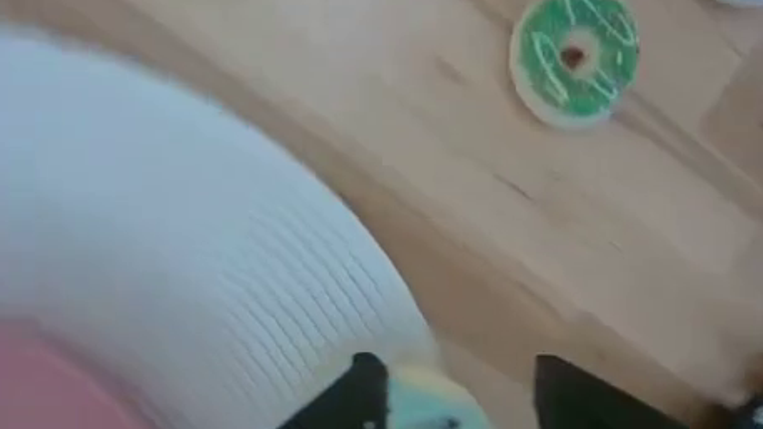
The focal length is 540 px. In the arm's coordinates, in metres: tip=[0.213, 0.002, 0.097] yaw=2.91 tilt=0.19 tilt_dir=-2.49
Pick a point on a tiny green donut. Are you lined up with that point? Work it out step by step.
Tiny green donut: pixel (573, 45)
Where the gripper would land: (402, 272)
Offset right in the image ≈ 0.062 m
Offset up in the image ≈ 0.085 m
Image right, in the arm's axes = (cos(yaw), sin(yaw)) = (cos(2.91), sin(2.91)) = (-0.973, 0.230)
Image up, in the arm's axes = (-sin(yaw), cos(yaw)) = (-0.230, -0.973)
Move = offset right × image right + offset up × image up = 0.062 × (-0.973, 0.230) + 0.085 × (-0.230, -0.973) = (-0.080, -0.068) m
Goal = tip + move = (0.213, 0.002) + (-0.080, -0.068) = (0.133, -0.066) m
Length of the move = √((-0.080)² + (-0.068)²) = 0.105 m
Lined up (within 0.02 m)? 0.105 ≥ 0.02, so no
